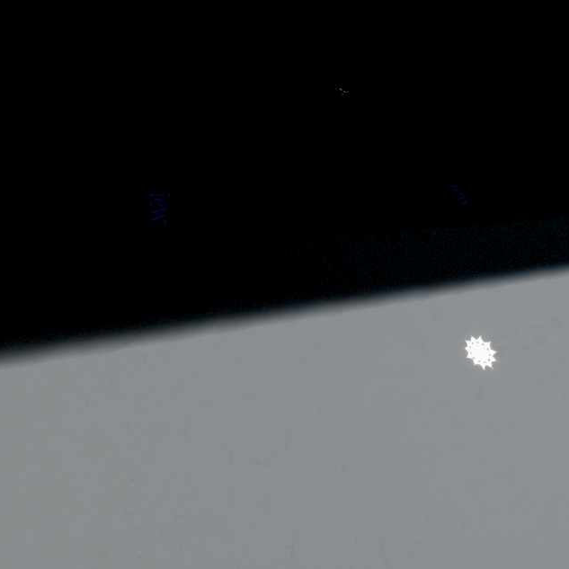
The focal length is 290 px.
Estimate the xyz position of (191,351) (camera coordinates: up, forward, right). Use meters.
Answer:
(-0.35, 1.49, -0.49)

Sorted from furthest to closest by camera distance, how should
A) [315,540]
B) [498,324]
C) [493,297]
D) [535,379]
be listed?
[493,297] > [498,324] > [535,379] > [315,540]

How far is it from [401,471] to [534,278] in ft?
6.32

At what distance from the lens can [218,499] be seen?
120 centimetres

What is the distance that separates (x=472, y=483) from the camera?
56.4 inches

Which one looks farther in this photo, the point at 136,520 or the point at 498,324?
the point at 498,324

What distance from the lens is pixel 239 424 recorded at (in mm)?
1360

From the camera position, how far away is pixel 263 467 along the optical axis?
130cm

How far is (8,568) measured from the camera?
997mm

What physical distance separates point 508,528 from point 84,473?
75.9 inches

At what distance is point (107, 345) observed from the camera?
56.2 inches

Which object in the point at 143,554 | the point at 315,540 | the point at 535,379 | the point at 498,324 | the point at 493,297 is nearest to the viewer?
the point at 143,554

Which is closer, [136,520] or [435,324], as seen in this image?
[136,520]

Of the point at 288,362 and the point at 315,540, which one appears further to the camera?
the point at 288,362

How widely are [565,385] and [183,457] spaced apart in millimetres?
2304

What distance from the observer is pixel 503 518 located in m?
1.38

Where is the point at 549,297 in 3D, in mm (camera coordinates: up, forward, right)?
(-106, 2202, 2033)

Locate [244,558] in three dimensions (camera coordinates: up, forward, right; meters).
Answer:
(-1.09, 1.13, -0.16)

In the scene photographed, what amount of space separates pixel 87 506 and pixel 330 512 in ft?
3.26

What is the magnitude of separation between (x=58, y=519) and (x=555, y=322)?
3070 mm

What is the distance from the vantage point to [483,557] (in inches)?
50.8

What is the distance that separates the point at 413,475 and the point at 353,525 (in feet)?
1.23

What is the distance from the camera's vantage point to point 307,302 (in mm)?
1769
